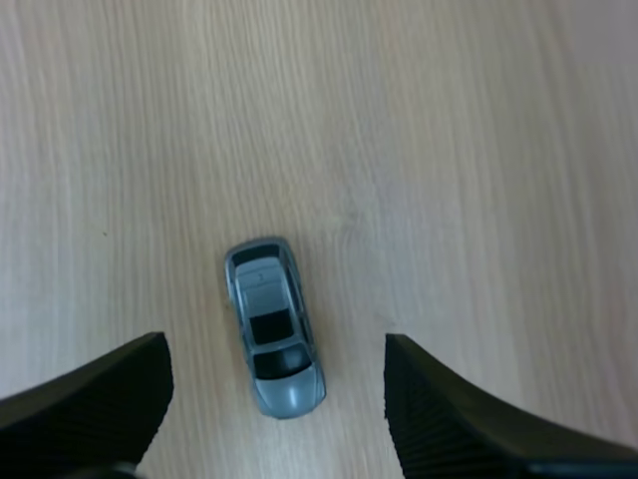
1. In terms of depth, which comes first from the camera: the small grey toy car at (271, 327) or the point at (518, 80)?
The small grey toy car at (271, 327).
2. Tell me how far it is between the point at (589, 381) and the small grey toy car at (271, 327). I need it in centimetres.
14.6 centimetres.
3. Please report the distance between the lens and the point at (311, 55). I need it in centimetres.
16.5 centimetres.
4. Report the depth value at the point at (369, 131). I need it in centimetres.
16.6 centimetres.
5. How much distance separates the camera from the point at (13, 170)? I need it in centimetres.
14.7 centimetres.
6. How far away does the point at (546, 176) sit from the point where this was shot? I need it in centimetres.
17.5 centimetres.
